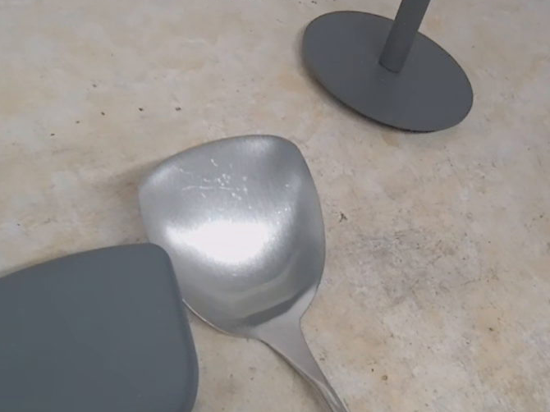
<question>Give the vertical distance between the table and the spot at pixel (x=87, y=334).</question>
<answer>It's 35 mm up.</answer>
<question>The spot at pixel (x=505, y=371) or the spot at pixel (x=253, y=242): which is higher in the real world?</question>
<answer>It's the spot at pixel (x=253, y=242).</answer>
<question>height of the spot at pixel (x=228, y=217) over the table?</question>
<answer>It's 33 mm up.</answer>
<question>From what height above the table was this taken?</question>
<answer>The camera is at 247 mm.</answer>
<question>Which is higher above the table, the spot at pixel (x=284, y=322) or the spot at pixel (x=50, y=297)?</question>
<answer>It's the spot at pixel (x=50, y=297).</answer>
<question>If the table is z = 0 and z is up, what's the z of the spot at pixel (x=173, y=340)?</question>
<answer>Its height is 27 mm.</answer>
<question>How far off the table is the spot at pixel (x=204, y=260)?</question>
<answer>It's 23 mm up.</answer>
